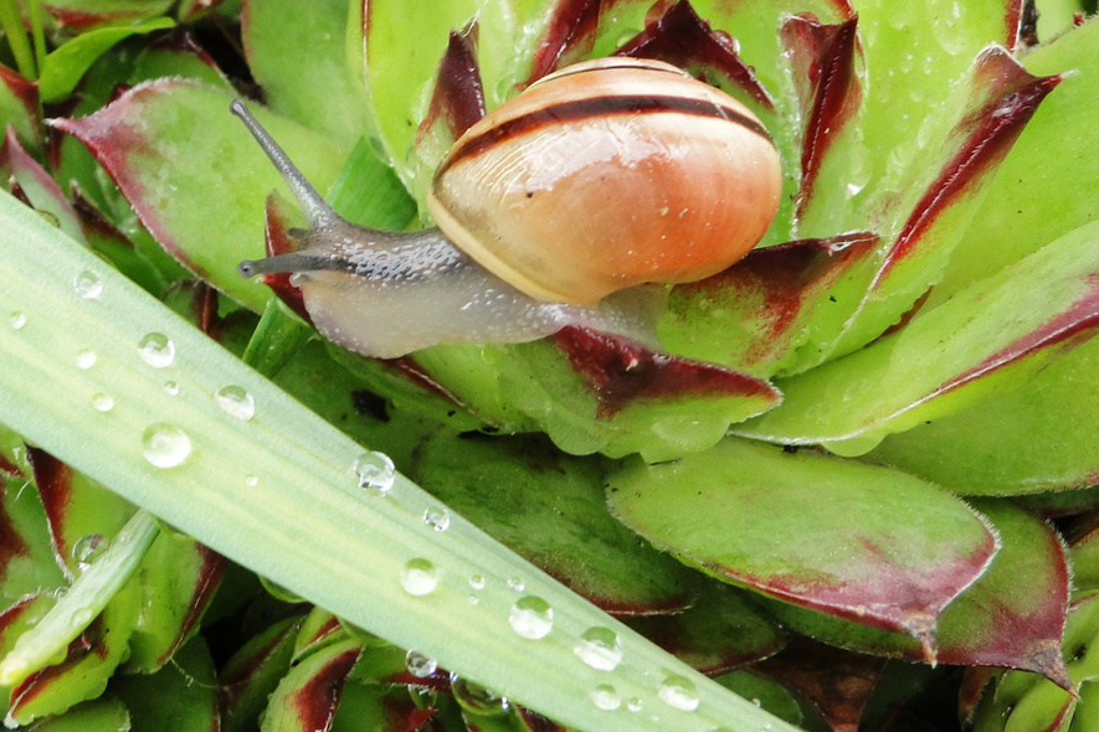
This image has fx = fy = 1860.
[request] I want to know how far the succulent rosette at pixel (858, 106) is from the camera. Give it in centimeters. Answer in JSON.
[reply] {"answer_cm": 11.2}
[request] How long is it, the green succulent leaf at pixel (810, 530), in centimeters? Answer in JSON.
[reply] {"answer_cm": 2.2}
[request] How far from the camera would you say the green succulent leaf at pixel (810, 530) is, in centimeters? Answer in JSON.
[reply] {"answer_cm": 10.7}
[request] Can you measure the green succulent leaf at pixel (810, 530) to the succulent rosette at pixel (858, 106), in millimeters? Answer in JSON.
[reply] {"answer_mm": 26}
